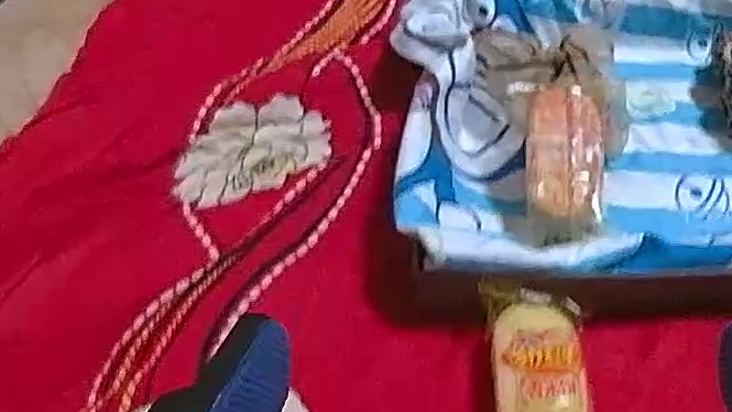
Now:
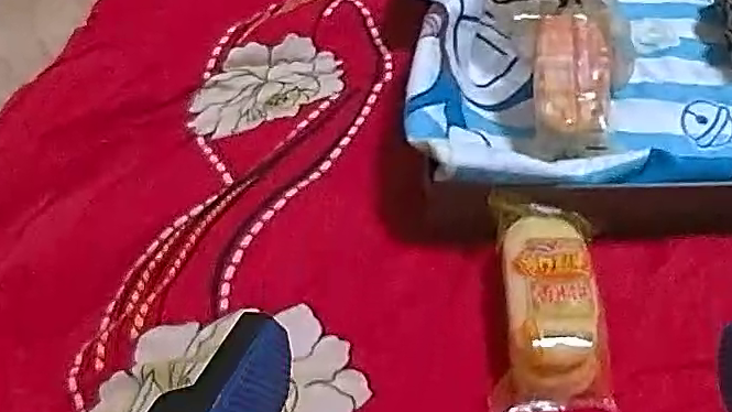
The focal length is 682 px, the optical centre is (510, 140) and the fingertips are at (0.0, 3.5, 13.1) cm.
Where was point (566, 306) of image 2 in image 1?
[555, 403]
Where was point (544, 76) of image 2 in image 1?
[536, 155]
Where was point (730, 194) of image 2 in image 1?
[723, 281]
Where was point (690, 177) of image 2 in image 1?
[683, 264]
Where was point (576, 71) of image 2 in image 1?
[569, 151]
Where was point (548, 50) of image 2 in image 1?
[541, 127]
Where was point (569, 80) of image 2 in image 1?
[562, 161]
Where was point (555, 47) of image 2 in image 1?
[548, 125]
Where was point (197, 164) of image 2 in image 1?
[183, 236]
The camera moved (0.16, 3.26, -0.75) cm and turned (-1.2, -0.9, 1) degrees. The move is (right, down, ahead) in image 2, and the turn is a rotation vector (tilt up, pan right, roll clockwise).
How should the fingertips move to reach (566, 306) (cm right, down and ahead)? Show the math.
In image 1: (555, 403)
Lens distortion: too large to triangulate
Estimated depth ≈ 26.9 cm
Right of the camera ≈ 2.3 cm
Down from the camera ≈ 6.7 cm
Offset = (right, down, depth) - fingertips = (2.3, 6.7, 26.9) - (0.0, 3.5, 13.1) = (2.3, 3.2, 13.8) cm
Between the fingers? no
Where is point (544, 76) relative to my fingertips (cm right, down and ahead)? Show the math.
In image 1: (536, 155)
Lens distortion: small
With the camera's turn undone = (536, 155) rotated by (1.2, 0.9, -1) degrees = (547, 140)
Shift in y = 140 - 76 = 64 px
Pixels from centre = 140 - 140 = 0 px
Depth = (focal length · move down - pixels from centre · move ahead) / shift = (682 · 3.26 - 0 · (-0.75)) / 64 = (2223.32 - 0) / 64 = 2223.32 / 64 = 34.7 cm
Right of the camera = (x - centre x) · depth / focal length = (544 - 510) · 34.7 / 682 = 1.7 cm
Down from the camera = (y - centre y) · depth / focal length = (76 - 140) · 34.7 / 682 = -3.3 cm
Offset = (right, down, depth) - fingertips = (1.7, -3.3, 34.7) - (0.0, 3.5, 13.1) = (1.7, -6.8, 21.6) cm
Between the fingers? no
